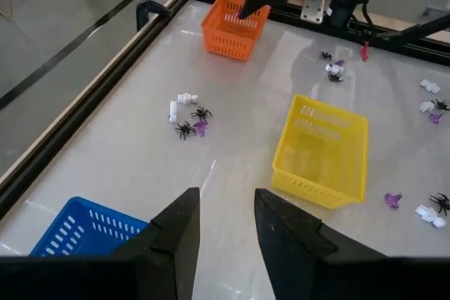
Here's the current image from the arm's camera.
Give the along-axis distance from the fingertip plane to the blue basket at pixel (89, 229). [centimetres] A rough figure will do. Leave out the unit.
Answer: 16
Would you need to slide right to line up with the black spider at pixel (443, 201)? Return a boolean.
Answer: true
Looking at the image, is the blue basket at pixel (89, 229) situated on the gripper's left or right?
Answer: left
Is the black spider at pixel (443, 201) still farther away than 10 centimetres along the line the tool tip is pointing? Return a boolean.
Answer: true
